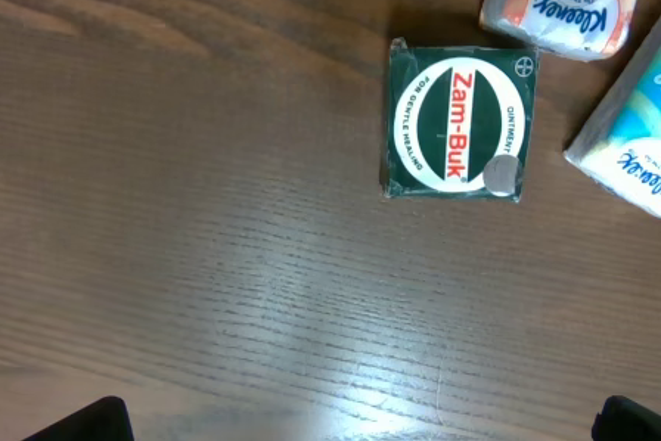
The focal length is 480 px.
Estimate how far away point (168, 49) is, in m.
0.219
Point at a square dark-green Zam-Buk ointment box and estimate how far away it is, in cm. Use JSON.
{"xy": [461, 93], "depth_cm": 19.8}
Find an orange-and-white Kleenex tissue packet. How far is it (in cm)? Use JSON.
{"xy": [571, 21], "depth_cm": 18.6}
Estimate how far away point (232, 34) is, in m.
0.217
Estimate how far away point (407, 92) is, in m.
0.198
